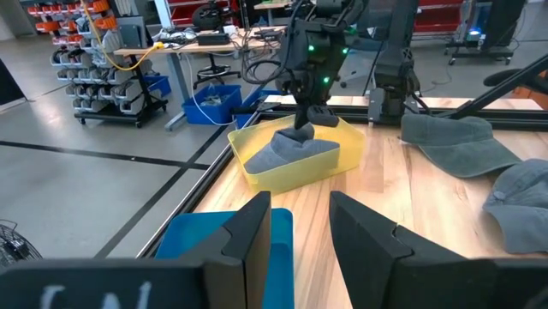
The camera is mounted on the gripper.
The distance from the camera to the hat @ (287, 154) is 1.7 ft.
Along the camera's viewing axis, the point at (68, 168) is 7.9 ft out.
Measured from the camera, the point at (89, 247) is 5.4 ft away.
The estimated depth of the point at (134, 173) from the camera is 7.4 ft.
The depth at the point at (39, 157) is 8.7 ft.
The depth of the point at (22, 202) is 6.8 ft.
The distance from the hat @ (287, 154) to the point at (22, 202) is 8.3 ft.
